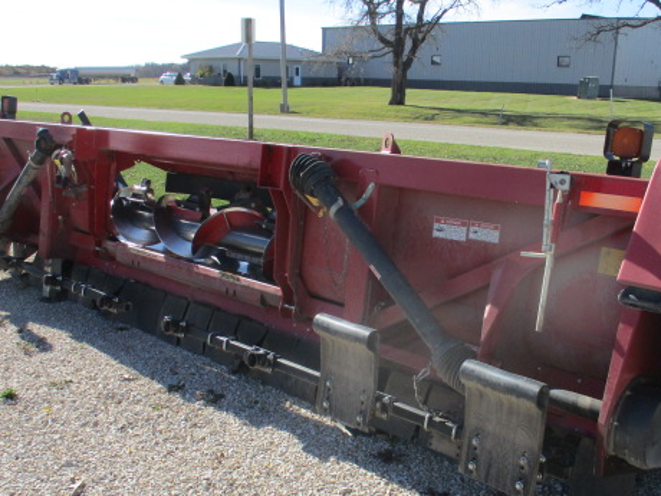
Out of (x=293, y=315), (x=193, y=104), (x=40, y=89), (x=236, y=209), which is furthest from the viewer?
(x=40, y=89)

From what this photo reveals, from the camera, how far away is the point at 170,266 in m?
4.64

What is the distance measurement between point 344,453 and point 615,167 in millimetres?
1732

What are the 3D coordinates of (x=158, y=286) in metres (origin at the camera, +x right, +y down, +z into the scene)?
(-1.12, 0.25, 5.00)

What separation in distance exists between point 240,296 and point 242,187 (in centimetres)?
120

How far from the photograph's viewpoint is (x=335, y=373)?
334 centimetres

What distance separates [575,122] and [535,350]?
2493 centimetres

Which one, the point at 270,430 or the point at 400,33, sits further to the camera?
the point at 400,33

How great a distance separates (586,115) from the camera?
29830 millimetres

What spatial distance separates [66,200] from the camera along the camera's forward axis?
5.49 metres

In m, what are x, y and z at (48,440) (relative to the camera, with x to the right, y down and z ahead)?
(-1.31, 0.90, 3.57)

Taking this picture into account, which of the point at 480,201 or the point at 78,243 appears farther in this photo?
the point at 78,243

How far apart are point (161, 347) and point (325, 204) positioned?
72.2 inches

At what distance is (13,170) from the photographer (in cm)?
614

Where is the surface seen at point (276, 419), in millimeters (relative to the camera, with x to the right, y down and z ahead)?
(-271, 861, 3808)

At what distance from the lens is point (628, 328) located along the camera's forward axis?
2558mm

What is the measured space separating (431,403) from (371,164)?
45.0 inches

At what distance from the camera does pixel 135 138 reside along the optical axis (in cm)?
484

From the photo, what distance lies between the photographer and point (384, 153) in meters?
3.82

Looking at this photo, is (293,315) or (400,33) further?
(400,33)

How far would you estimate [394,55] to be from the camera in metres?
35.6

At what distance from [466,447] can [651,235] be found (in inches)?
40.5

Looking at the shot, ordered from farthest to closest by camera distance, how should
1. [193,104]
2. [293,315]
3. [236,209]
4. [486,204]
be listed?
[193,104] > [236,209] > [293,315] > [486,204]
